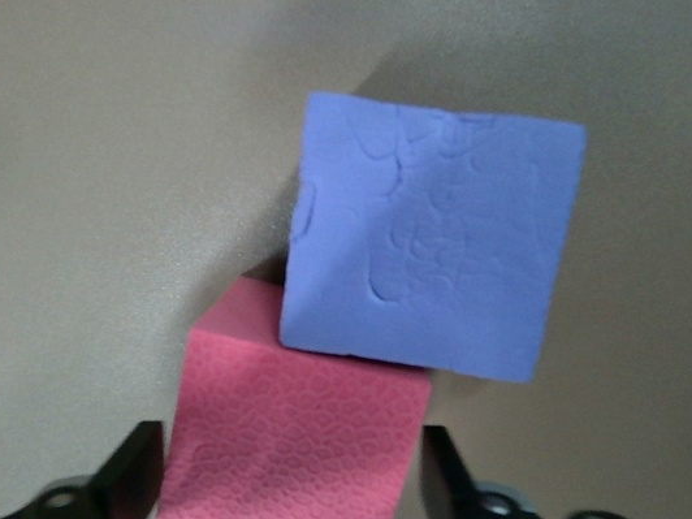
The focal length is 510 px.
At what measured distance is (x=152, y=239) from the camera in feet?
0.57

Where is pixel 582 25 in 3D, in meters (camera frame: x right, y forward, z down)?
(0.073, 0.160, -0.073)

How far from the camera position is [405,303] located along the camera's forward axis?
0.12m

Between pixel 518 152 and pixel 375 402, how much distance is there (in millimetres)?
65

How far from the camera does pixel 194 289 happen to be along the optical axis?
0.18 meters

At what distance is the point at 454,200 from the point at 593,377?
0.11 metres

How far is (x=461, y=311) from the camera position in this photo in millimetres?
116

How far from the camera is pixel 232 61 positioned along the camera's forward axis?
0.16 meters

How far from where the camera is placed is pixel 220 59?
162mm

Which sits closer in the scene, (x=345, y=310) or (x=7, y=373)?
(x=345, y=310)

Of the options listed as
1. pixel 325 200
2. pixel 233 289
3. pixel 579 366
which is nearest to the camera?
pixel 325 200

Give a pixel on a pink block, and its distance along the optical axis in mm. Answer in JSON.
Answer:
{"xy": [288, 463], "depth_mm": 124}

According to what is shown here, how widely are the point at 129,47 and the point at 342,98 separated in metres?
0.10

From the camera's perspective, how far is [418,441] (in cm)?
18.6

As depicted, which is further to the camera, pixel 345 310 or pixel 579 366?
pixel 579 366

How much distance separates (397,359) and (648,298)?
10.8 centimetres

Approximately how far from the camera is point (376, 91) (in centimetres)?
16.4

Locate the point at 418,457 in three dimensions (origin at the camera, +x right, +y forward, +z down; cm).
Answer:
(2.7, 18.9, 7.4)
